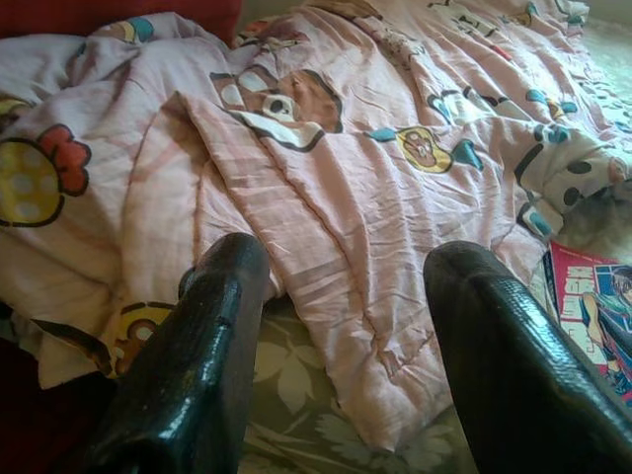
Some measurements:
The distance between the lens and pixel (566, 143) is 0.463 m.
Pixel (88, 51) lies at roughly 0.403 m from the camera.
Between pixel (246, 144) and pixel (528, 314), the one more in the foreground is pixel (528, 314).
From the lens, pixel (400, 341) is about 0.327 m away.
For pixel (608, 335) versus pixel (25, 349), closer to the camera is pixel (25, 349).
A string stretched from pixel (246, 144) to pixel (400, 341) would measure 0.219 m.
